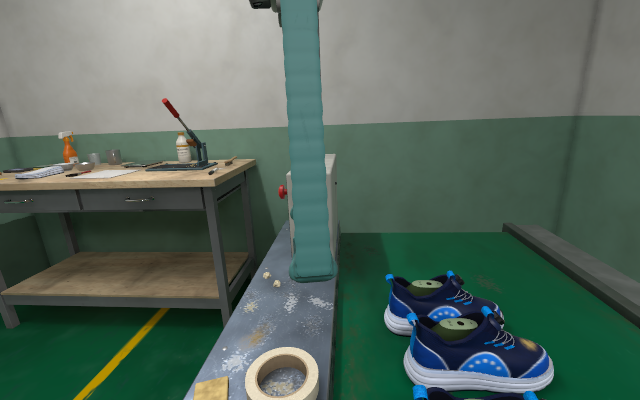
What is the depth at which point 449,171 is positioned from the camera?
189.4 cm

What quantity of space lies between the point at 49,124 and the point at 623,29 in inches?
133.67

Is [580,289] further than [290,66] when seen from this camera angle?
Yes

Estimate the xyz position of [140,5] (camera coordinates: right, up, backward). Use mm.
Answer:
(-1077, 1166, -1785)

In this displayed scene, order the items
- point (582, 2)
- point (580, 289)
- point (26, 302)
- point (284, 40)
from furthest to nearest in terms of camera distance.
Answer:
point (26, 302) > point (582, 2) > point (580, 289) > point (284, 40)

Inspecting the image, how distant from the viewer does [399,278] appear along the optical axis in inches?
25.09

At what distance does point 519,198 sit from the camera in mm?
1903

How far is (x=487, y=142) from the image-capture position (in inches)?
71.92

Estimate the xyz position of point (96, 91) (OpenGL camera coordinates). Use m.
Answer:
(-1.464, 0.711, -1.950)

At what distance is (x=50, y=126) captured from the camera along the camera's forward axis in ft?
6.70

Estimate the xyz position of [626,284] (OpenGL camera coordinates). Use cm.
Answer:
(75.8, -20.9, -73.6)

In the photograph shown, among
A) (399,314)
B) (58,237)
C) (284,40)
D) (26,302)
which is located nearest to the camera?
(284,40)

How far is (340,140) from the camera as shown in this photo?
1.90 meters

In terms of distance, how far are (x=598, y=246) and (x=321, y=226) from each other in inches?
79.39

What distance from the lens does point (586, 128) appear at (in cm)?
167.6

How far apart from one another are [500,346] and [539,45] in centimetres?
186.7

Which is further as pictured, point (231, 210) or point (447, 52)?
point (231, 210)

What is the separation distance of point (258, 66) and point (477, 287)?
1676 mm

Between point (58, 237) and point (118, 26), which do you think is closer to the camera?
point (118, 26)

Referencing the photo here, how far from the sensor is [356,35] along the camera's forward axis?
173.0 cm

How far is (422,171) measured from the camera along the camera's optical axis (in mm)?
1908

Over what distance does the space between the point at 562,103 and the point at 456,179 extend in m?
0.71

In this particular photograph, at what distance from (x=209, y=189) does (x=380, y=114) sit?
1.10 m
